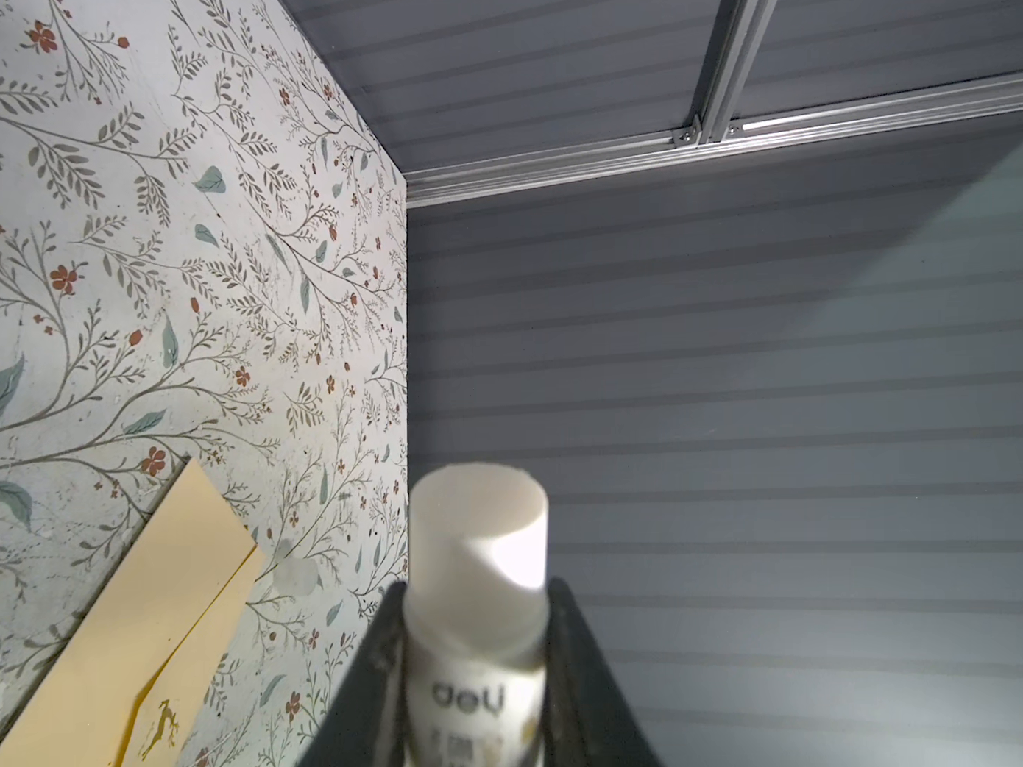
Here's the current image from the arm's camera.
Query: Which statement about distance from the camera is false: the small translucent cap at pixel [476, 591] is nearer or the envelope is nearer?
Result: the envelope is nearer
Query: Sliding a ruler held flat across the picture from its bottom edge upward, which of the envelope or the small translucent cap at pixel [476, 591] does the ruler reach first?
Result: the envelope
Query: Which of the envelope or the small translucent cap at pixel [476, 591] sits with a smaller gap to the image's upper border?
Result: the small translucent cap
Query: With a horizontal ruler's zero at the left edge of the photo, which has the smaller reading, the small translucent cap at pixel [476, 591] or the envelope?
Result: the envelope
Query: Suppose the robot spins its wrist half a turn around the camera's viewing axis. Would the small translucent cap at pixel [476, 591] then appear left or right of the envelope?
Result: left
